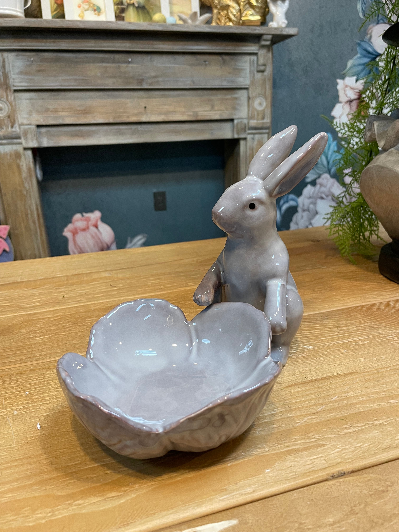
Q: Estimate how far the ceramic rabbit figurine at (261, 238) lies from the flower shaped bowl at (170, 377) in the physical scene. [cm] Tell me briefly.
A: Roughly 13.6 cm.
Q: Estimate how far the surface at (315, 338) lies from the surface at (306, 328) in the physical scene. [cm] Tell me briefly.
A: Roughly 2.1 cm.
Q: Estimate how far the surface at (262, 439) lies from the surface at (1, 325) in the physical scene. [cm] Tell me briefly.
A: Roughly 32.9 cm.
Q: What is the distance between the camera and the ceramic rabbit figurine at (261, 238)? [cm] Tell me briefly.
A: 48.9 cm or so.
